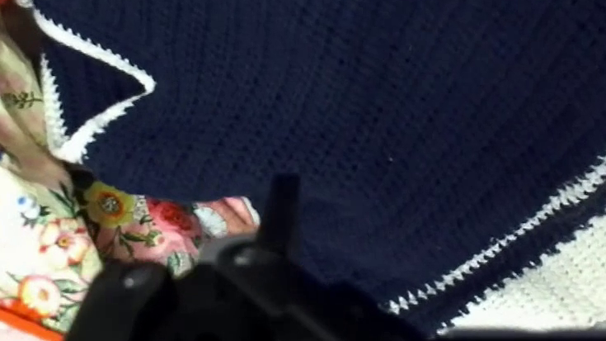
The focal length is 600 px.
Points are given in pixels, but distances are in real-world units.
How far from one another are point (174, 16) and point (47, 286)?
0.207m

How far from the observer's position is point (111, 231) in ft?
1.682

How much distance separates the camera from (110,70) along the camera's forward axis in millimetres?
495

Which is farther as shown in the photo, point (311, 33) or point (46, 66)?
point (46, 66)

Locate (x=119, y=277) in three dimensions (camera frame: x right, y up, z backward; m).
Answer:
(-0.031, -0.018, -0.109)

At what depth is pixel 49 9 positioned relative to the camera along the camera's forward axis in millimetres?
474

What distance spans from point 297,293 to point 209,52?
35.7cm

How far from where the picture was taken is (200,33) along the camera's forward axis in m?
0.427

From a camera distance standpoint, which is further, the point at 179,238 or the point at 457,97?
the point at 179,238

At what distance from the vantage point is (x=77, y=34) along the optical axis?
18.77 inches

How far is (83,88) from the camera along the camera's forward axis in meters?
0.497

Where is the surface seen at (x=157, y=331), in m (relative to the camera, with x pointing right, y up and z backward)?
(-0.024, -0.027, -0.106)

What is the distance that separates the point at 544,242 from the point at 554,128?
0.297 ft

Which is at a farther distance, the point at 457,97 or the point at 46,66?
the point at 46,66

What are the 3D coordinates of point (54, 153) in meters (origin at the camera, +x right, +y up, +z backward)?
(-0.189, 0.014, -0.479)

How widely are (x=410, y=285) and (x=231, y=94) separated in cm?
20.0

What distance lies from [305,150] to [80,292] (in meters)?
0.184

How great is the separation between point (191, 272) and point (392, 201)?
0.311m

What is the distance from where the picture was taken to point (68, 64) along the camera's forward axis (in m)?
0.502

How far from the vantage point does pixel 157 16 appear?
0.433 metres

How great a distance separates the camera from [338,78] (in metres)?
0.394
